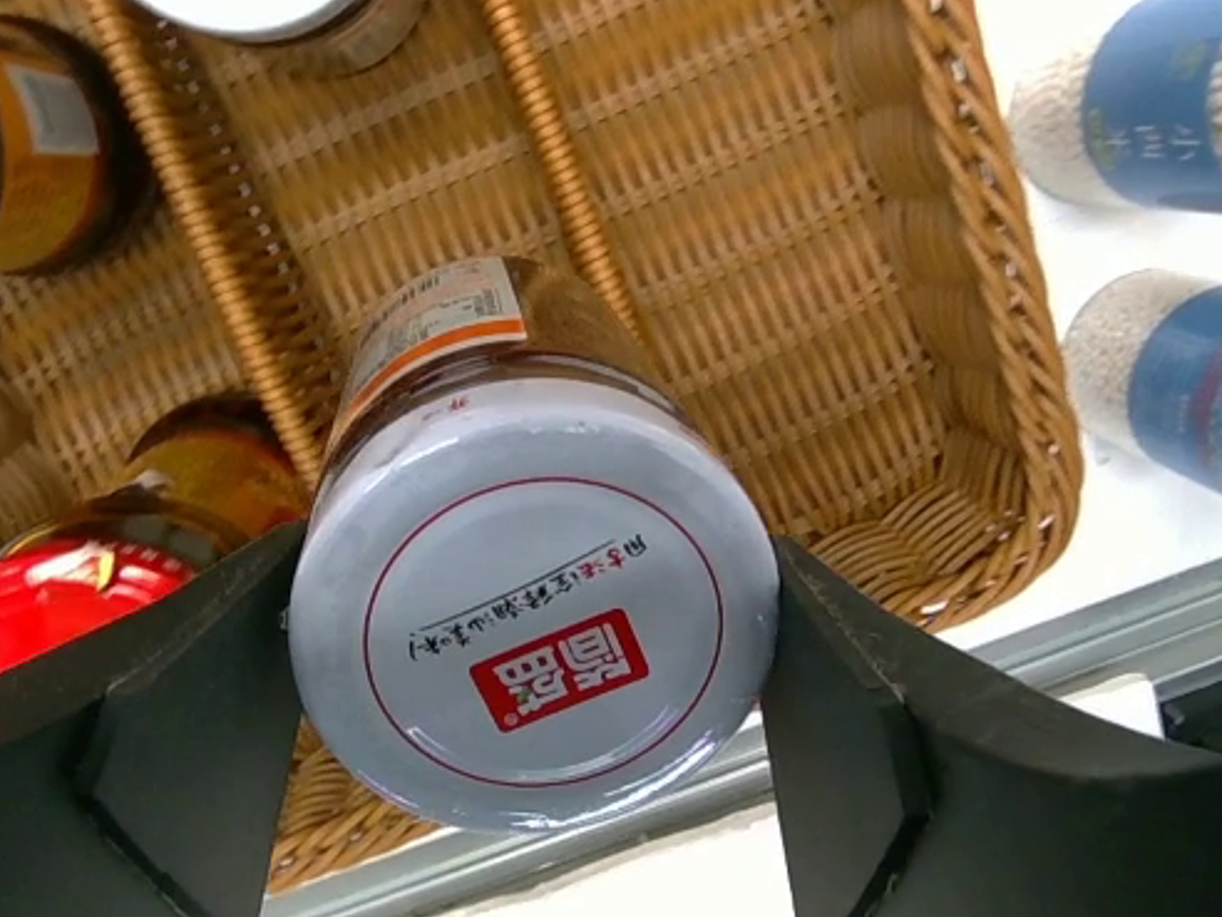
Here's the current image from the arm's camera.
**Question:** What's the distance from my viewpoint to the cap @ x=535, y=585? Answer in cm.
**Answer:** Its depth is about 11.5 centimetres.

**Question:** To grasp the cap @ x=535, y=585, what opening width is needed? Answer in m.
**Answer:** My estimate is 0.059 metres.

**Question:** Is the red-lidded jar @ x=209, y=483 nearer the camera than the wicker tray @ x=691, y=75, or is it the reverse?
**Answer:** The red-lidded jar, by the look of it.

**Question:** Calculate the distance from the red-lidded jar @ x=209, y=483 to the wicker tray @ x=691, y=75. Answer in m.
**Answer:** About 0.175 metres, straight-line.

